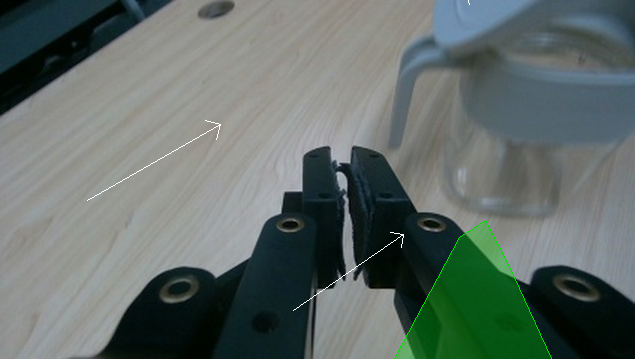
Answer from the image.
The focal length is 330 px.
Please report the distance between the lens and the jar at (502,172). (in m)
0.215 m
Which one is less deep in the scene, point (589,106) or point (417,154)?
point (589,106)
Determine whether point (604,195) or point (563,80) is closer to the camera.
point (563,80)
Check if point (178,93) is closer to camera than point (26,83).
yes
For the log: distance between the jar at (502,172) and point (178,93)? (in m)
0.295 m
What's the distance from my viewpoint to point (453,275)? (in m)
0.058 m
